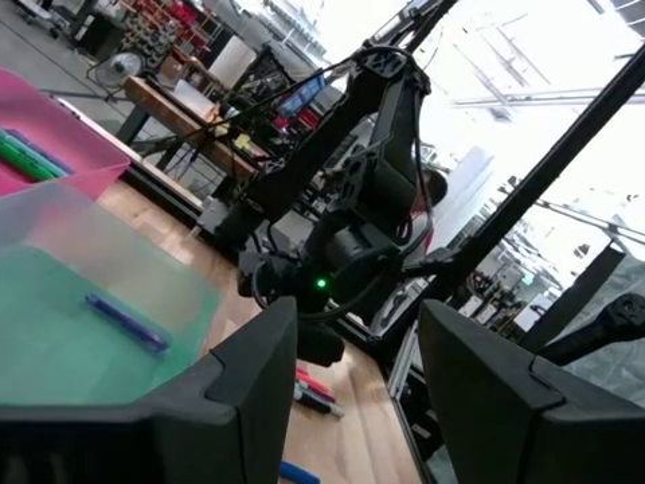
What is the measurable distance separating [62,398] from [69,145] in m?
0.40

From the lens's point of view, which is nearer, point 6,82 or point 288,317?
point 288,317

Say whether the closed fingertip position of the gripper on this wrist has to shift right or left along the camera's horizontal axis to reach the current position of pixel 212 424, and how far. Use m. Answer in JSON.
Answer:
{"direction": "left", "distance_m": 0.023}

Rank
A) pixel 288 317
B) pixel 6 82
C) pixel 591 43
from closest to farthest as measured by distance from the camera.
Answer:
pixel 288 317 → pixel 6 82 → pixel 591 43

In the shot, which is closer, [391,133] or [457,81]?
[391,133]

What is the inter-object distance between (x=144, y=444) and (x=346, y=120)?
25.49 inches

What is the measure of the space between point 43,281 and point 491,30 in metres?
4.82

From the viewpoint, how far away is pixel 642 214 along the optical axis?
3.94 metres

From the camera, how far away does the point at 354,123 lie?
25.53 inches

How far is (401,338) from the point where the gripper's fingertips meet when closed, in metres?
0.73

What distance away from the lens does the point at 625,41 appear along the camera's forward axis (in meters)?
3.05

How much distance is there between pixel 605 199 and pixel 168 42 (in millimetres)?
4839

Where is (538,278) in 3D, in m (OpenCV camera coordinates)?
(2.285, 0.392, 4.570)

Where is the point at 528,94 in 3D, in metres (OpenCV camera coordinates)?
(2.096, -1.495, 4.394)

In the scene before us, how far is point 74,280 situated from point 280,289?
0.20m

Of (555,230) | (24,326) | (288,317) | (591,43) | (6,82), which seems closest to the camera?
(288,317)

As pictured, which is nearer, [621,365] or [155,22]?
[621,365]

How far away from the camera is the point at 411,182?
0.47 metres

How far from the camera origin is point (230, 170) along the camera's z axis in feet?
5.95

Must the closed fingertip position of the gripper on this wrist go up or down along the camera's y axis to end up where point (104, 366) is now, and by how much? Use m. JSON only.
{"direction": "down", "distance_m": 0.080}

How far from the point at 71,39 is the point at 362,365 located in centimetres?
588.9

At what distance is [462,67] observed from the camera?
188.90 inches

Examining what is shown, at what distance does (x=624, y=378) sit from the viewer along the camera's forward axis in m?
2.07

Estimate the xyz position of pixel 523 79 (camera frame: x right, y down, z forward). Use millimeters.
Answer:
(2038, -1643, 4388)

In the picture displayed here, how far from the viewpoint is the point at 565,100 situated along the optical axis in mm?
4069

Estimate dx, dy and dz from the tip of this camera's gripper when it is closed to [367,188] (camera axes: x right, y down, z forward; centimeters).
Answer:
(3.3, -7.3, 32.4)

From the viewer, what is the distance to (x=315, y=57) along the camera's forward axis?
4775mm
